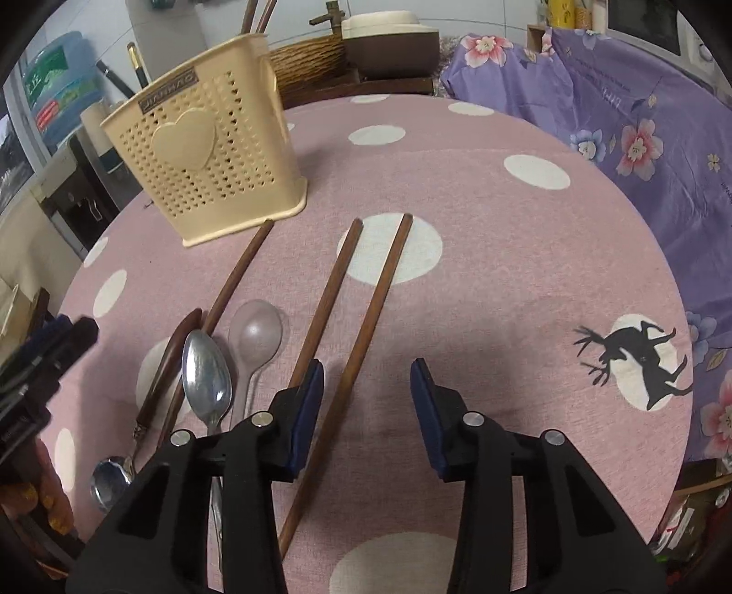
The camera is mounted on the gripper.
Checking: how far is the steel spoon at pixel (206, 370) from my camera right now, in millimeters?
136 mm

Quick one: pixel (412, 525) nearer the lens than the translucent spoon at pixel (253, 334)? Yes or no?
Yes

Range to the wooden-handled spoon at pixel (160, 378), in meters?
0.146 m

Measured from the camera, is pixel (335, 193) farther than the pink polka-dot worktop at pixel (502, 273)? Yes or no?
Yes

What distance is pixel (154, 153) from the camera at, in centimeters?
15.0 cm

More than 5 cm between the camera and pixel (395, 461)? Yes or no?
Yes

